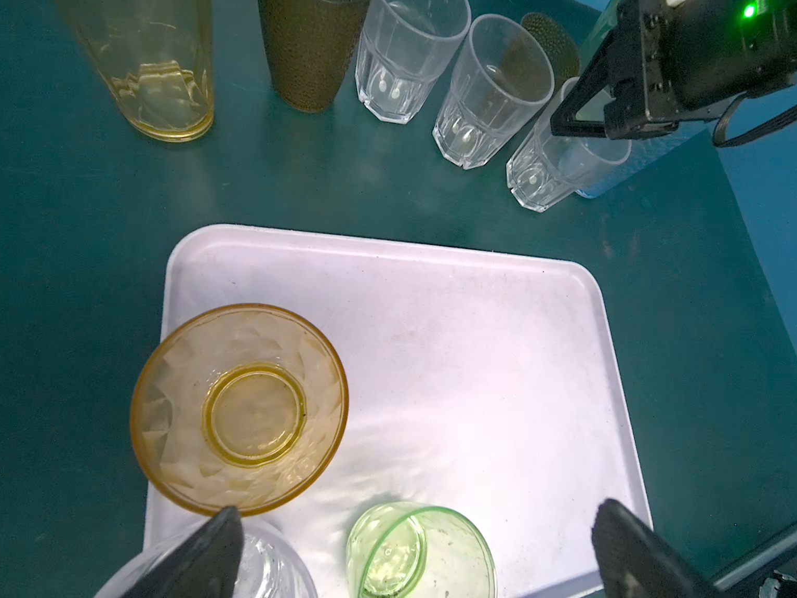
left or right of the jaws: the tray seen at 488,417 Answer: right
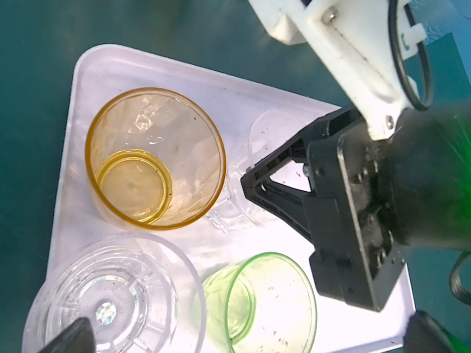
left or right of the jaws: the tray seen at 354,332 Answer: right
